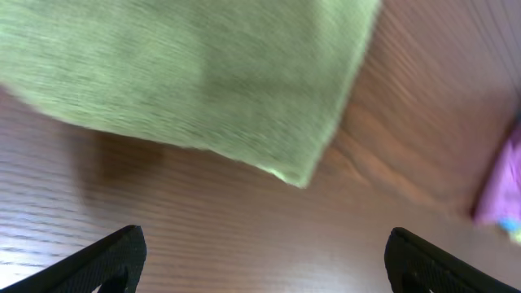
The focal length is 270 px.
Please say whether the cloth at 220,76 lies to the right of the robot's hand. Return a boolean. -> false
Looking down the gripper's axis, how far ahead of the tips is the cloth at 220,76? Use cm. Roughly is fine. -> approximately 7 centimeters
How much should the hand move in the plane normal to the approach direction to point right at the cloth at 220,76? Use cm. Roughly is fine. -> left by 2 centimeters, up by 4 centimeters
